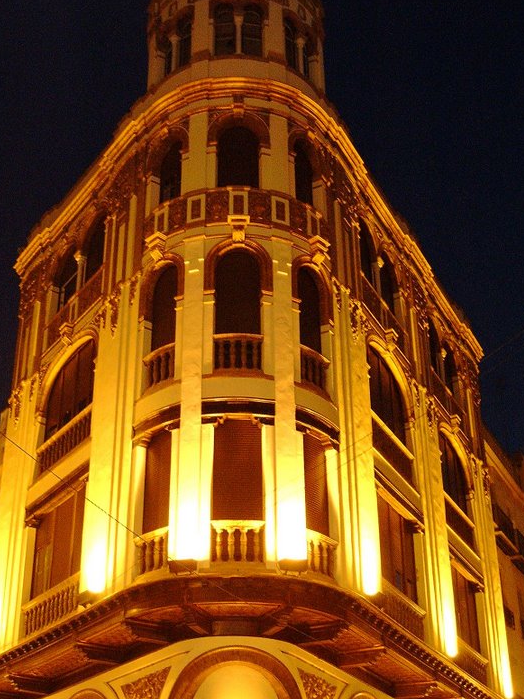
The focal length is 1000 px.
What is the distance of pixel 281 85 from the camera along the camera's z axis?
23850 mm

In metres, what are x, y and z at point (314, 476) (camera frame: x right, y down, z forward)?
(1.02, 2.46, 19.36)

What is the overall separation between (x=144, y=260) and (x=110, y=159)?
4593 mm

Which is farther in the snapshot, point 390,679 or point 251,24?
point 251,24

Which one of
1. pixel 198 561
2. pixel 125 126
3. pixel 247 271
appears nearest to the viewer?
pixel 198 561

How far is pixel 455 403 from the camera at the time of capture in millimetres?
29666

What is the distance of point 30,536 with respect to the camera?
2253 cm

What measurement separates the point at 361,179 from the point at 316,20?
462cm

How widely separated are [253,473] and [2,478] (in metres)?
8.75

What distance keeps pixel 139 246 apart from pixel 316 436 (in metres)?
6.42

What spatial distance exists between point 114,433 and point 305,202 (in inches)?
279

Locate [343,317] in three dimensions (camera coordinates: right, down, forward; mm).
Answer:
(1807, -704, 22444)

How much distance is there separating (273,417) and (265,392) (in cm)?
51

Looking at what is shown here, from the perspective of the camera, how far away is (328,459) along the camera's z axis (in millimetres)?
19825

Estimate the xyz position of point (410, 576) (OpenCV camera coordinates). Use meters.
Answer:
(3.38, 5.17, 22.69)

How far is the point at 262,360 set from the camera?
64.4ft

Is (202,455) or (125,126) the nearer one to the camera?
(202,455)

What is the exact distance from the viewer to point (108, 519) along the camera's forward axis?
19225 mm

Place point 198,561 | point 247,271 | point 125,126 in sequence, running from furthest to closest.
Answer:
point 125,126, point 247,271, point 198,561

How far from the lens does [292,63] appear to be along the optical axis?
2601cm

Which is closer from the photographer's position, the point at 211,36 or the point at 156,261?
the point at 156,261

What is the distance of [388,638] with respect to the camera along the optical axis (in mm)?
18113

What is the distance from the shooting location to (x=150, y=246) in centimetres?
2174
